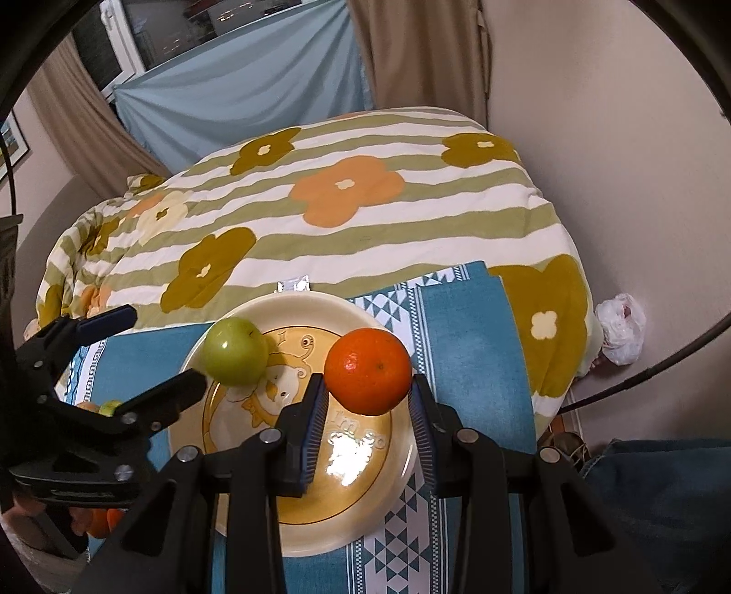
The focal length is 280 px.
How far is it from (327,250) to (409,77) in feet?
3.075

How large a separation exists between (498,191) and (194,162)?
1.518m

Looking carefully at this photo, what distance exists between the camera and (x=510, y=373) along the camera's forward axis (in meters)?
0.185

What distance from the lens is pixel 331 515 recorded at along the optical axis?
6.07 inches

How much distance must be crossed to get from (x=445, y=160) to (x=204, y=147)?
126.4cm

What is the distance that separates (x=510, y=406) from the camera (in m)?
0.173

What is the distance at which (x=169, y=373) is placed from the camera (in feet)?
0.809

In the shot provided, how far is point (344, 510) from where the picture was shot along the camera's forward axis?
6.11 inches

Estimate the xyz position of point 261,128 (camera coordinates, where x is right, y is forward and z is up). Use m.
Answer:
(-0.524, 1.114, 0.928)

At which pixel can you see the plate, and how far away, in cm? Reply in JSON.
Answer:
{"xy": [402, 461], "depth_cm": 14.9}

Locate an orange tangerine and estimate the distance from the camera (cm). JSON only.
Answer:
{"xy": [368, 372], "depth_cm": 10.0}

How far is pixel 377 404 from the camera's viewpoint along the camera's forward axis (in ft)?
0.327

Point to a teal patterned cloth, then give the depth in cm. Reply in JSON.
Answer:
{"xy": [466, 338], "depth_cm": 20.8}

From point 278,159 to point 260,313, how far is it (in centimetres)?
78.3

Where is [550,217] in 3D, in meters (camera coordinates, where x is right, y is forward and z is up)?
(0.370, 0.450, 0.193)

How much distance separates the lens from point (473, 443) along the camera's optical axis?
6.8cm

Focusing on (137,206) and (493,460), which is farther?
(137,206)

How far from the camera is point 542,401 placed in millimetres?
381

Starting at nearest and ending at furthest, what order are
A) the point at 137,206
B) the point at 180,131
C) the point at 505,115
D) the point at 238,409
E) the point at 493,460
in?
the point at 493,460 → the point at 238,409 → the point at 505,115 → the point at 137,206 → the point at 180,131

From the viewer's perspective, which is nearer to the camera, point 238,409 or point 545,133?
point 238,409
